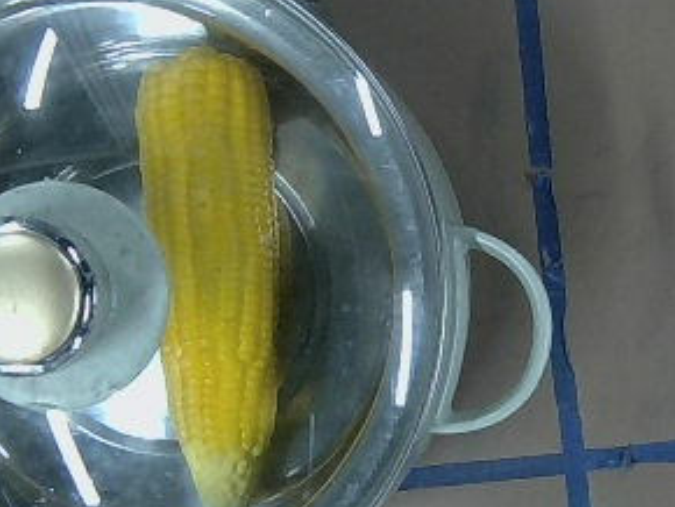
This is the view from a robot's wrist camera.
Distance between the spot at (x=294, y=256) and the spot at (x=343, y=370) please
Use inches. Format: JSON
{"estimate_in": 2.0}
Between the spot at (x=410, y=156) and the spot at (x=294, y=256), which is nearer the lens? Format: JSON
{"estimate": "spot at (x=410, y=156)"}
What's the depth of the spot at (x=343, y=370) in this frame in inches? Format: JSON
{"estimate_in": 17.3}
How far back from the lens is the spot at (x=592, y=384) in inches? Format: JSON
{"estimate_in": 18.5}
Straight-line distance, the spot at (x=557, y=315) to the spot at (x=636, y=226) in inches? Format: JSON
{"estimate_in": 2.1}
